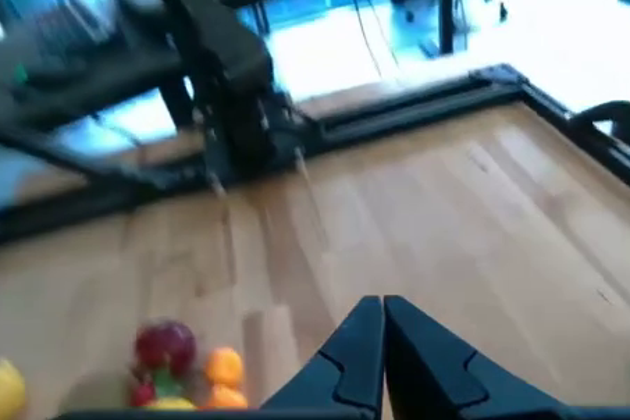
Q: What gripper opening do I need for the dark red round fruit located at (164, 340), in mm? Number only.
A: 47
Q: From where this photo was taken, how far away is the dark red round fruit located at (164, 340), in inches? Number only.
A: 14.1
